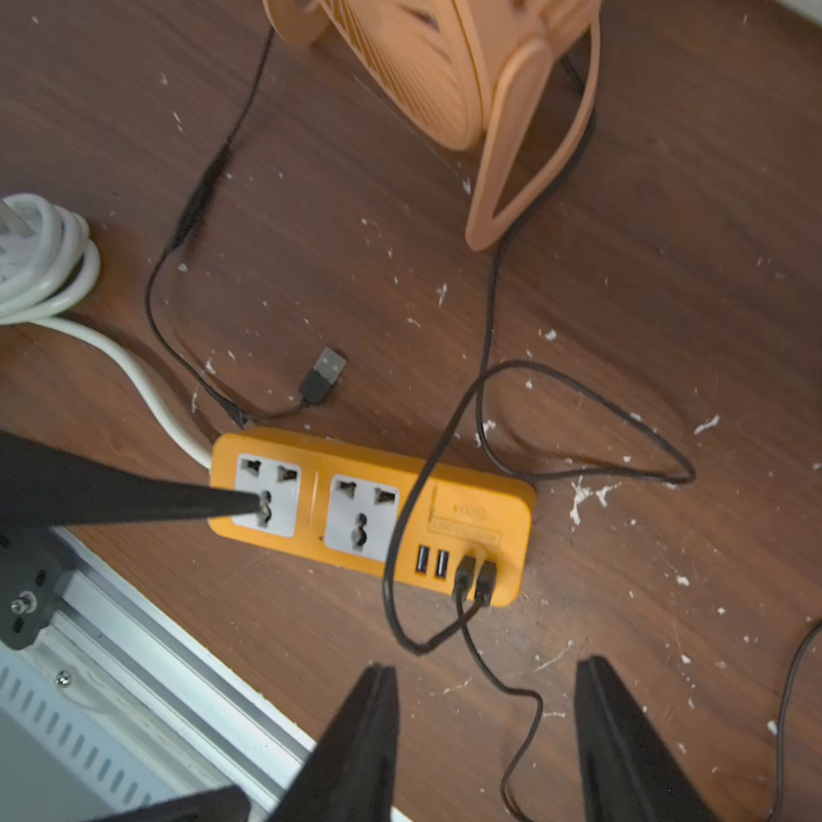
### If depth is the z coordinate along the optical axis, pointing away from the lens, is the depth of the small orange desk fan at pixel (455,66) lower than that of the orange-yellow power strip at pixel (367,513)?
yes

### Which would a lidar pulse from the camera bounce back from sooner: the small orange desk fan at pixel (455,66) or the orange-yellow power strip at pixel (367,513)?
the small orange desk fan

